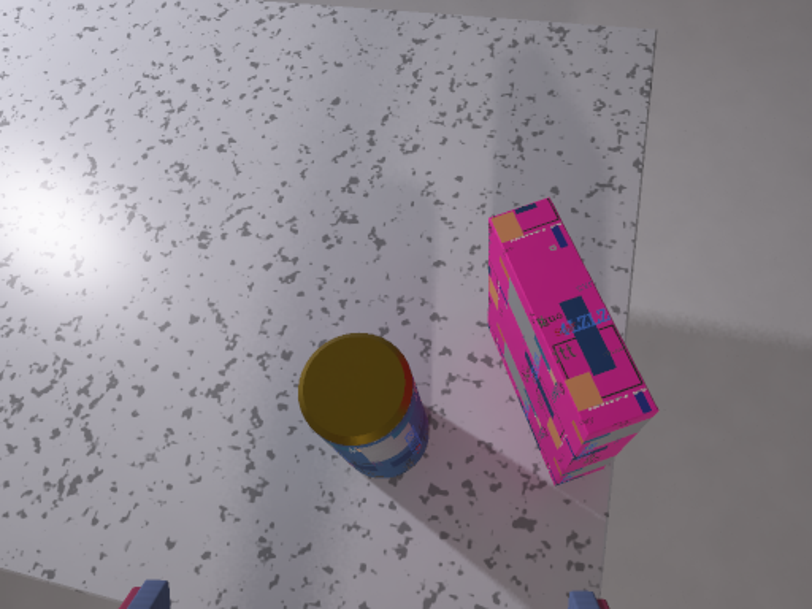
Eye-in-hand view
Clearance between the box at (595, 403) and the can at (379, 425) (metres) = 0.067
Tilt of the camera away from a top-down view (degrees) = 25
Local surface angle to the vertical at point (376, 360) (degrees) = 90
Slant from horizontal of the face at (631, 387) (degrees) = 0
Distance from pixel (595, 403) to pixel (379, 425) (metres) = 0.115
